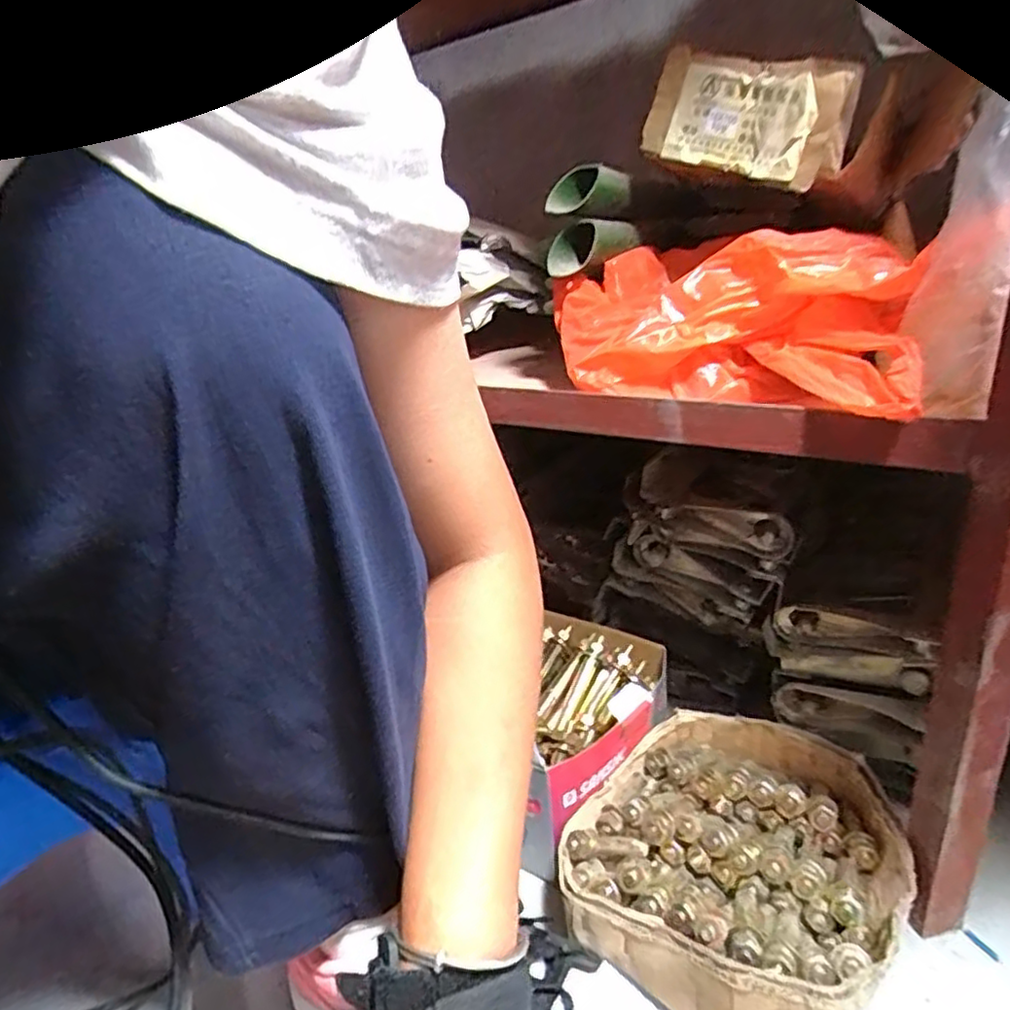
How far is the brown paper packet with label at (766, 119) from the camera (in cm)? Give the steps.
Endpoints: (654, 97), (849, 133)
True size ≈ 13.6 cm
Size in pixels = sqrt((849 - 654)^2 + (133 - 97)^2) = 198 px
Focal length ≈ 680 px
Distance from the camera = focal length * true size / size in pixels = 680 * 13.6 / 198 = 46.7 cm
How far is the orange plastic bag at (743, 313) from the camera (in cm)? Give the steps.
Endpoints: (555, 321), (921, 354)
True size ≈ 24.5 cm
Size in pixels = sqrt((921 - 555)^2 + (354 - 321)^2) = 367 px
Distance from the camera = focal length * true size / size in pixels = 680 * 24.5 / 367 = 45.4 cm
